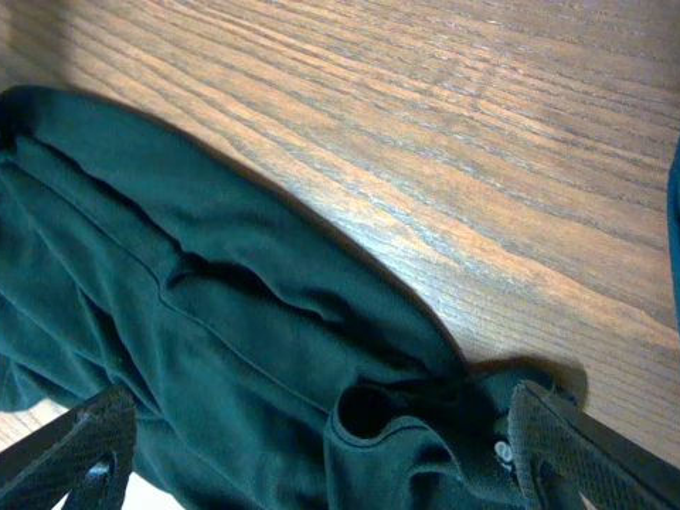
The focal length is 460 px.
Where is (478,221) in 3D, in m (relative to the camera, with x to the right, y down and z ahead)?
(0.076, -0.018, 0.258)

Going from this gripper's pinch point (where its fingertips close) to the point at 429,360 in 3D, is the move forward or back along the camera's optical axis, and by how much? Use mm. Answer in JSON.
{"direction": "forward", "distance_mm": 167}

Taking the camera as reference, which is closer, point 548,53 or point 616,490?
point 616,490

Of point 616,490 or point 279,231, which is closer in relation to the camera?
point 616,490

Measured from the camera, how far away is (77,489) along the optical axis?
5.9cm

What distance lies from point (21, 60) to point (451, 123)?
33.4 centimetres

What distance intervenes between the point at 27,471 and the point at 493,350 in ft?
0.79

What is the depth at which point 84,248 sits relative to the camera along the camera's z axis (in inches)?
12.38

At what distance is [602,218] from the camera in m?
0.24

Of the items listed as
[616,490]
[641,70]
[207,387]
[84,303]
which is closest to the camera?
[616,490]

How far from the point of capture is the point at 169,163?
0.987 feet

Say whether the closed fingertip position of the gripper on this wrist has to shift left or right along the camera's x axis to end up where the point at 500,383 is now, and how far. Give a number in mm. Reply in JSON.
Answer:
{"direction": "right", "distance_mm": 91}

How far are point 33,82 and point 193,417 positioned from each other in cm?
28.5

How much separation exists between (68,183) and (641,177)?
355 millimetres

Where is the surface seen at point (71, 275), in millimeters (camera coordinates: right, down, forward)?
(-190, 15, 315)

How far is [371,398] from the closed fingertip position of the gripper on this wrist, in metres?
0.17

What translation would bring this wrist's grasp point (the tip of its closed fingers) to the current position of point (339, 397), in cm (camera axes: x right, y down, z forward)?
(0.4, 4.2, 15.3)

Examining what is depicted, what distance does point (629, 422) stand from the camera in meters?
0.24

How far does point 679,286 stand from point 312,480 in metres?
0.21

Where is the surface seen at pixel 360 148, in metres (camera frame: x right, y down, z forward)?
(0.012, -0.064, 0.274)

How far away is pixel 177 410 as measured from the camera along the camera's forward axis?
285mm

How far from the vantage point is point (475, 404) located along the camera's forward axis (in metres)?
0.25

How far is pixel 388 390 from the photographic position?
0.831 ft

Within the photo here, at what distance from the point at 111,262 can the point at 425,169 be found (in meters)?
0.22

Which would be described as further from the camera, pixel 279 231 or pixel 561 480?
pixel 279 231

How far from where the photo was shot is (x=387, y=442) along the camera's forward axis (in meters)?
0.24

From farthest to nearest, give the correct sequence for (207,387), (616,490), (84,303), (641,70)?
(84,303) > (207,387) > (641,70) > (616,490)
